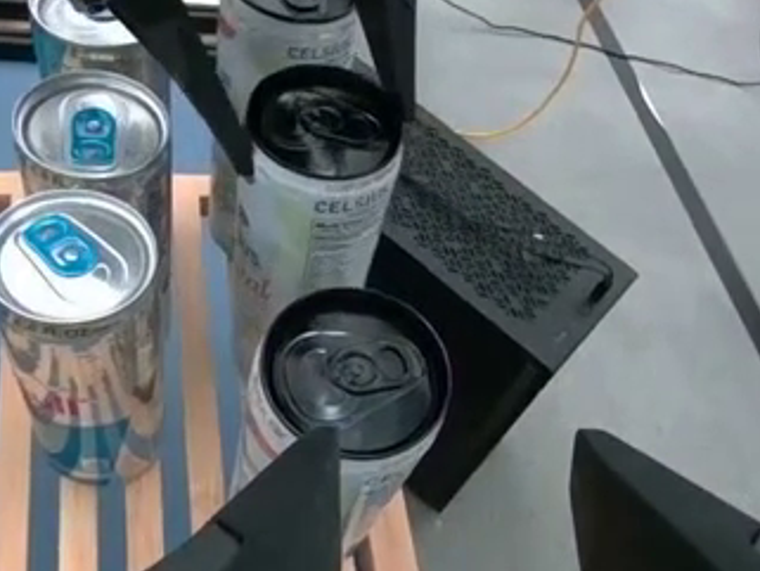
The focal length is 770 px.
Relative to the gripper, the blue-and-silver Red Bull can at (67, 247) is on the left.
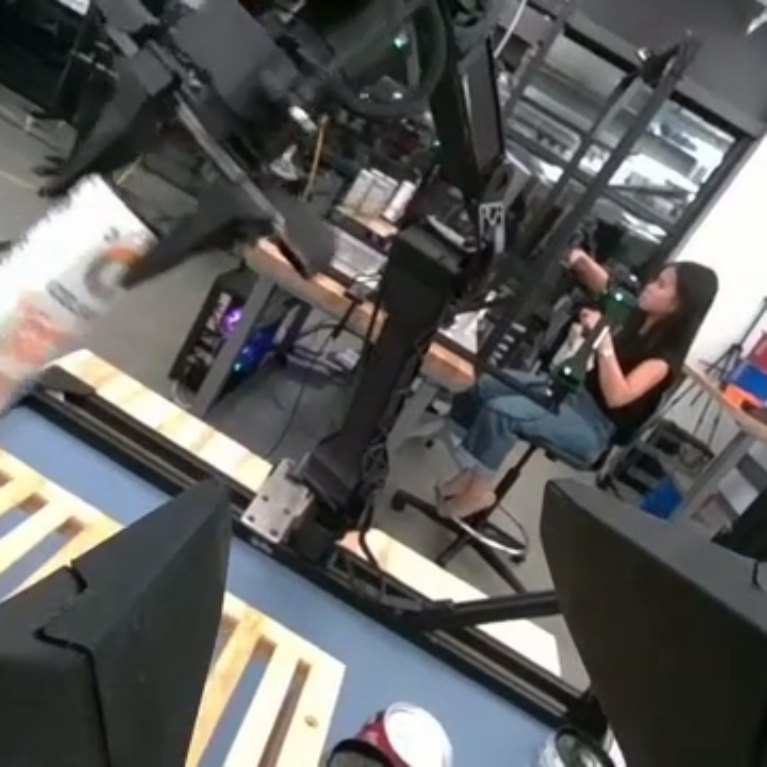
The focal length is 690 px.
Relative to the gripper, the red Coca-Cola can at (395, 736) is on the right.
